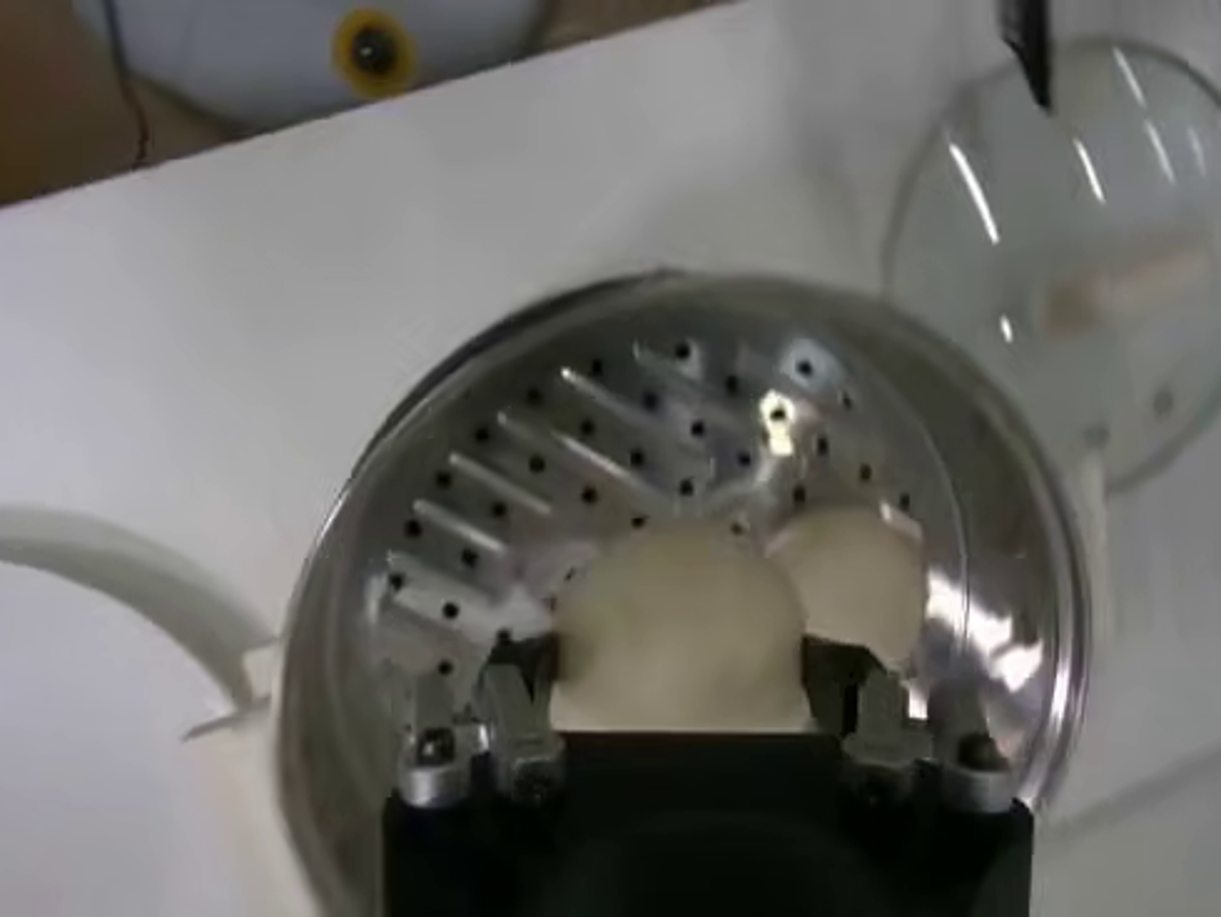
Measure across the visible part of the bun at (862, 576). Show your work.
True size ≈ 6.6 cm
Endpoints: (779, 541), (923, 603)
Apparent size = sqrt((923 - 779)^2 + (603 - 541)^2) = 157 px
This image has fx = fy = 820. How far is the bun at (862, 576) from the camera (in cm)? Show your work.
Depth = focal length * true size / apparent size = 820 * 6.6 / 157 = 34.5 cm
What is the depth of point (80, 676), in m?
0.431
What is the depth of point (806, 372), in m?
0.324
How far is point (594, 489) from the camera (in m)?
0.333
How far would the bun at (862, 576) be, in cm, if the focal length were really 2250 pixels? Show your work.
Depth = focal length * true size / apparent size = 2250 * 6.6 / 157 = 94.6 cm
